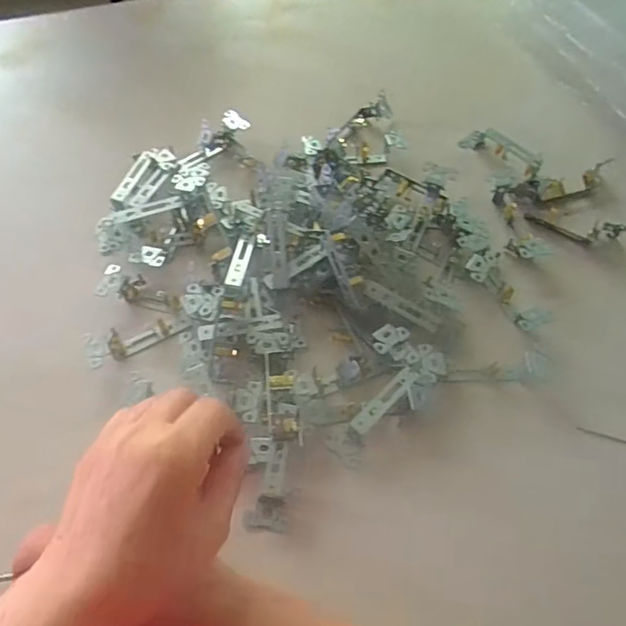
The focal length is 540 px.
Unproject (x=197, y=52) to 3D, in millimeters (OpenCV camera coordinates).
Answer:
(-142, -321, 659)

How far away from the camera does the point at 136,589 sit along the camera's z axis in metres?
0.249

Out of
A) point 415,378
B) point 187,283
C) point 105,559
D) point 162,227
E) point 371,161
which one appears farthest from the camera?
point 371,161

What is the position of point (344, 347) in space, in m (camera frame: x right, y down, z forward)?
(0.027, 0.030, 0.454)

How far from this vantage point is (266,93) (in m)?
0.638

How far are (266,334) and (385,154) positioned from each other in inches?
10.05

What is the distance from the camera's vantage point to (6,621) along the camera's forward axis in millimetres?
235

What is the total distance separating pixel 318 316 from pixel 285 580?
208mm

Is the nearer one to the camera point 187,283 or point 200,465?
point 200,465

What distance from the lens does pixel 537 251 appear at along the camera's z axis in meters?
0.492

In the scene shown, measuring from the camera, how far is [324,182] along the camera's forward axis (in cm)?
51.8

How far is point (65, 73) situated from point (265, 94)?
24.8 centimetres

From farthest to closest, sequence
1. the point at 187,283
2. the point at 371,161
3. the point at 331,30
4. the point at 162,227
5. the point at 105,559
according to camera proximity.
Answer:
the point at 331,30
the point at 371,161
the point at 162,227
the point at 187,283
the point at 105,559

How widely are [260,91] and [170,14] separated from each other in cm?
17.3

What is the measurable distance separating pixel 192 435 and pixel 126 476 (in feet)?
0.121

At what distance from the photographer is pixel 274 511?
0.388m

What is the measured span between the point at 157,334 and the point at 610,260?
16.53 inches

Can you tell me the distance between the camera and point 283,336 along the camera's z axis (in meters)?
0.436

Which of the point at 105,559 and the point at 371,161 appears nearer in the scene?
the point at 105,559

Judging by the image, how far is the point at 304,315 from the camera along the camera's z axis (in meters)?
0.468

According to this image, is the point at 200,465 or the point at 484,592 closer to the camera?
the point at 200,465

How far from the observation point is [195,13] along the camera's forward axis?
688 millimetres

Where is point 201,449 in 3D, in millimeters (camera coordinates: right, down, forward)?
(-58, 71, 279)
